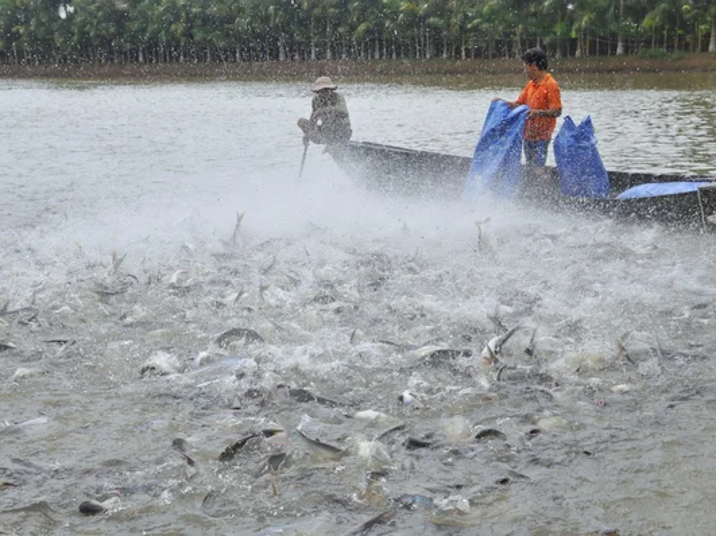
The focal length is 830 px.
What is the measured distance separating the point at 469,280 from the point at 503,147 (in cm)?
324

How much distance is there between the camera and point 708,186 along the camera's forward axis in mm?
10435

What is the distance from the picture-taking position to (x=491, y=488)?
4.57 meters

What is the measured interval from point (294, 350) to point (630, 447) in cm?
280

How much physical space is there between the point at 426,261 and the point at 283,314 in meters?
2.56

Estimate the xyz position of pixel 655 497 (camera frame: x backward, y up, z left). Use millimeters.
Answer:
(-4458, -1240, -1607)

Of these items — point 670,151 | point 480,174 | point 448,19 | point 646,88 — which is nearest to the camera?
point 480,174

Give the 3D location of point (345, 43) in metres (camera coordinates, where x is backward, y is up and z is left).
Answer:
(-76.44, 20.73, 1.12)

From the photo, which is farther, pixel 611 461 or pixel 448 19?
pixel 448 19

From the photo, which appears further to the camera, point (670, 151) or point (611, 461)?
point (670, 151)

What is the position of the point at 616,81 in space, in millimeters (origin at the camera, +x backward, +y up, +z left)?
(-47097, 10637, -14745)

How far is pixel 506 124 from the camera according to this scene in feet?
37.4

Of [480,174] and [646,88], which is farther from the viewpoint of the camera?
[646,88]

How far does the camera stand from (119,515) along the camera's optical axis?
4.40m

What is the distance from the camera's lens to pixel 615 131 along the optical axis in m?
23.3

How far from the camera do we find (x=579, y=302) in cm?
790

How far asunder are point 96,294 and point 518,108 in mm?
6112

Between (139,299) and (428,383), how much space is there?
12.4 ft

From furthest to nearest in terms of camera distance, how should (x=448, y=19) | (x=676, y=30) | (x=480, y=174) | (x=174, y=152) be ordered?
(x=448, y=19)
(x=676, y=30)
(x=174, y=152)
(x=480, y=174)

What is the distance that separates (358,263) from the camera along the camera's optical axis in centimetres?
978

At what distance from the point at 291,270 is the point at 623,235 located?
174 inches

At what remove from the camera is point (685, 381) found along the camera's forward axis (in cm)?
587

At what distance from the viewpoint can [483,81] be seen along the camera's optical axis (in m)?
51.4
